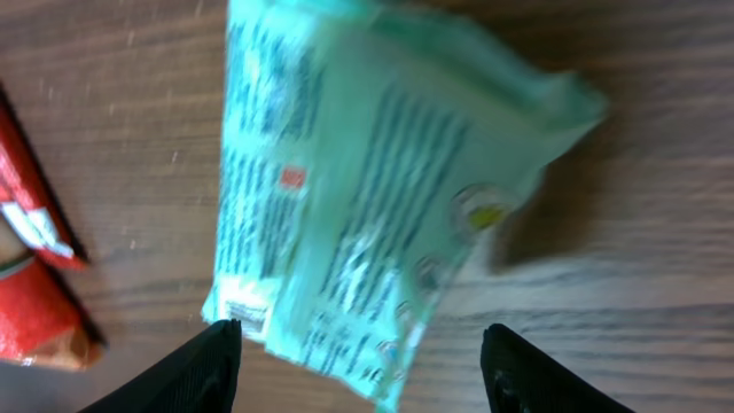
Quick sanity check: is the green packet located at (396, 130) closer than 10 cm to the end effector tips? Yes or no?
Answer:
yes
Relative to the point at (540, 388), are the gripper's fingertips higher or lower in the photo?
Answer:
higher
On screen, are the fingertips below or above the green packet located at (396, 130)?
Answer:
below
